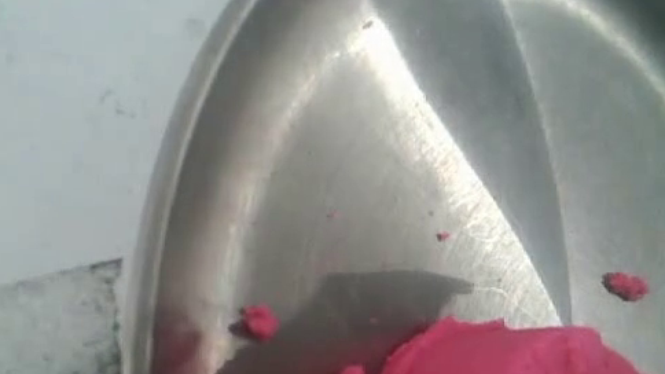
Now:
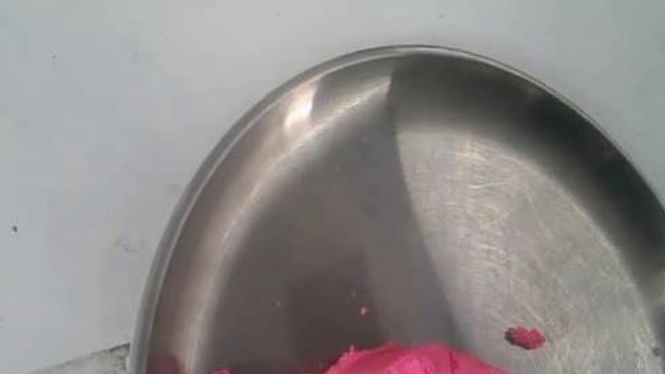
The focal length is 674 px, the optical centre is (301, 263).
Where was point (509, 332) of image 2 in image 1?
[607, 276]
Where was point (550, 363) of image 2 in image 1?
[649, 320]
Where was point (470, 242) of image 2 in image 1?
[569, 156]
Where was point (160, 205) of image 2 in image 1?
[171, 49]
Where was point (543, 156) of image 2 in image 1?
[652, 54]
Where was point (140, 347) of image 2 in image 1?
[146, 264]
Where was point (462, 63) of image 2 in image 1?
out of view
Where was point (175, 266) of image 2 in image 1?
[201, 139]
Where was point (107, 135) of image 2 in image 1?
out of view
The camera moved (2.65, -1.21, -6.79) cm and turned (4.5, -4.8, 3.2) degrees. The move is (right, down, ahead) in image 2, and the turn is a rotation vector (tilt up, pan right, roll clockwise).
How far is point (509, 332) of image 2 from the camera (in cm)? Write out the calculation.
Match in image 1: (607, 276)
Lens distortion: small
Corrected for the turn = (607, 276) rotated by (-4.5, 4.8, -3.2) degrees = (681, 311)
Disparity in x = 681 − 509 = 172 px
Pixels from centre = 681 − 301 = 380 px
Depth = (focal length × move right − pixels from centre × move ahead) ÷ disparity = (674 × 2.65 − 380 × (-6.79)) ÷ 172 = (1786.1 − (-2580.2)) ÷ 172 = 4366.3 ÷ 172 = 25.4 cm
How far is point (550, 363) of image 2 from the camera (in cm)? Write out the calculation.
Match in image 1: (649, 320)
Lens distortion: small
Corrected for the turn = (649, 320) rotated by (-4.5, 4.8, -3.2) degrees = (732, 356)
Disparity in x = 732 − 550 = 182 px
Pixels from centre = 732 − 301 = 431 px
Depth = (focal length × move right − pixels from centre × move ahead) ÷ disparity = (674 × 2.65 − 431 × (-6.79)) ÷ 182 = (1786.1 − (-2926.49)) ÷ 182 = 4712.59 ÷ 182 = 25.9 cm
